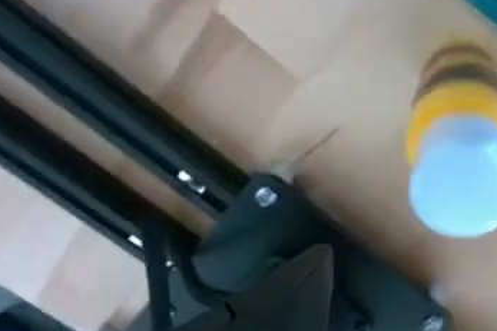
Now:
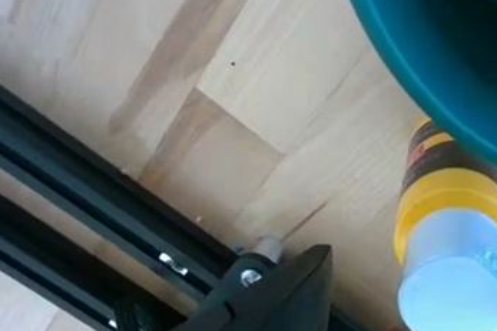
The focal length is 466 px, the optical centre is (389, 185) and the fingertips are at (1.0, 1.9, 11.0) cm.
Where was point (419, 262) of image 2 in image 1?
[428, 156]
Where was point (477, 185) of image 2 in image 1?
[484, 94]
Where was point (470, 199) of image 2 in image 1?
[474, 107]
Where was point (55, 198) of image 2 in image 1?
[79, 113]
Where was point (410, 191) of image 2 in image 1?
[419, 104]
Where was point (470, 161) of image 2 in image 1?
[479, 74]
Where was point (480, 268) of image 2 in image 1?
[484, 159]
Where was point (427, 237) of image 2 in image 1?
[435, 138]
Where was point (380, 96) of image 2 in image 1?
[398, 21]
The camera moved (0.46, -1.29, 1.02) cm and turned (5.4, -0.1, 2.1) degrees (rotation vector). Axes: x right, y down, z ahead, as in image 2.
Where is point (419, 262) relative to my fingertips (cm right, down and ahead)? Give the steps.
In image 1: (428, 156)
Lens distortion: small
Corrected for the turn = (428, 156) rotated by (-5.4, 0.1, -2.1) degrees = (428, 199)
Disparity in y = 199 − 262 = -63 px
Pixels from centre = 199 − 185 = 14 px
Depth = (focal length × move down − pixels from centre × move ahead) ÷ disparity = (466 × (-1.29) − 14 × 1.02) ÷ (-63) = (-601.14 − 14.28) ÷ (-63) = -615.42 ÷ (-63) = 9.8 cm
Right of the camera = (x − centre x) × depth ÷ focal length = (419 − 389) × 9.8 ÷ 466 = 0.6 cm
Down from the camera = (y − centre y) × depth ÷ focal length = (262 − 185) × 9.8 ÷ 466 = 1.6 cm
From the fingertips = (right, down, depth) − fingertips = (0.6, 1.6, 9.8) − (1.0, 1.9, 11.0) = (-0.4, -0.3, -1.2) cm
Between the fingers? yes
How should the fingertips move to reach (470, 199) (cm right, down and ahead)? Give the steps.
In image 1: (474, 107)
Lens distortion: small
Corrected for the turn = (474, 107) rotated by (-5.4, 0.1, -2.1) degrees = (472, 149)
Disparity in y = 149 − 199 = -50 px
Pixels from centre = 149 − 185 = -36 px
Depth = (focal length × move down − pixels from centre × move ahead) ÷ disparity = (466 × (-1.29) − (-36) × 1.02) ÷ (-50) = (-601.14 − (-36.72)) ÷ (-50) = -564.42 ÷ (-50) = 11.3 cm
Right of the camera = (x − centre x) × depth ÷ focal length = (470 − 389) × 11.3 ÷ 466 = 2.0 cm
Down from the camera = (y − centre y) × depth ÷ focal length = (199 − 185) × 11.3 ÷ 466 = 0.3 cm
From the fingertips = (right, down, depth) − fingertips = (2.0, 0.3, 11.3) − (1.0, 1.9, 11.0) = (1.0, -1.6, 0.3) cm
Between the fingers? maybe
